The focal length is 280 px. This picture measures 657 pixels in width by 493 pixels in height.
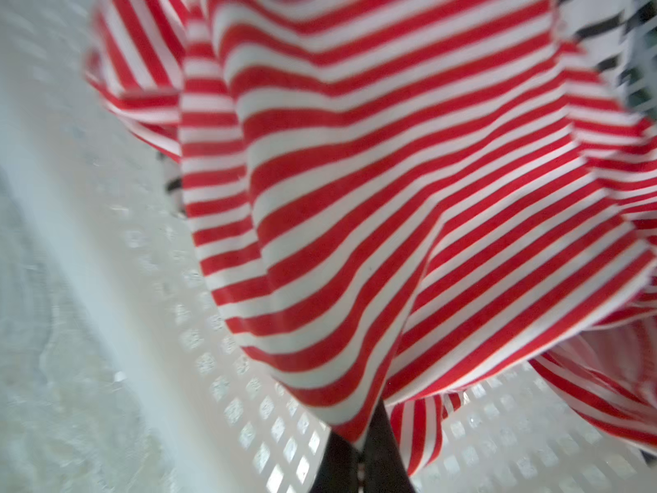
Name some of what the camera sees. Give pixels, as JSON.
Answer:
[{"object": "basket wall", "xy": [252, 427]}, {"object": "red-striped cloth", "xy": [381, 213]}]

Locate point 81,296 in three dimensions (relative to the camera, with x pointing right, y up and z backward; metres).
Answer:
(-0.179, -0.034, -0.226)

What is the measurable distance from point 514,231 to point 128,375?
0.890 ft

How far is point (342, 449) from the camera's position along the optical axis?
6.7 cm

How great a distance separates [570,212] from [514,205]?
0.022m

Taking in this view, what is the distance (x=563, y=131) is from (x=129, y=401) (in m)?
0.312

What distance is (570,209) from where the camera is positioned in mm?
96

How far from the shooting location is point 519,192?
98 millimetres

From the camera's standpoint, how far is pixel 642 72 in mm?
113

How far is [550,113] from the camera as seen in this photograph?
9.4 cm

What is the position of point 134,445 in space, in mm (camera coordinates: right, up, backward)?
(-146, -142, -232)

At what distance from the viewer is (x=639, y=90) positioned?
0.116 meters

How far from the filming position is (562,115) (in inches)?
3.80

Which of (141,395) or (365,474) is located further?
(141,395)

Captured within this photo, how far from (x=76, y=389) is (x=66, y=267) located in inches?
3.43

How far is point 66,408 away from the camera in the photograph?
0.236 meters

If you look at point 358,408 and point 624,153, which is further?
point 624,153

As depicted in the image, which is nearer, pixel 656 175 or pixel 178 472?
pixel 656 175
